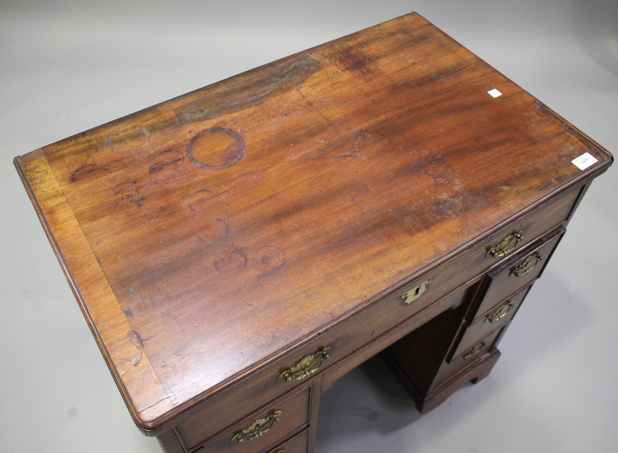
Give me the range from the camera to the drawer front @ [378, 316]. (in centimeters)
104.2 centimeters.

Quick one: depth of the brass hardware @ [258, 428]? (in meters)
The camera is 1.056 meters from the brass hardware @ [258, 428].

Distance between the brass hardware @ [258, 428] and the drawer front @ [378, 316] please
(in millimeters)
Somewhere around 228 millimeters.

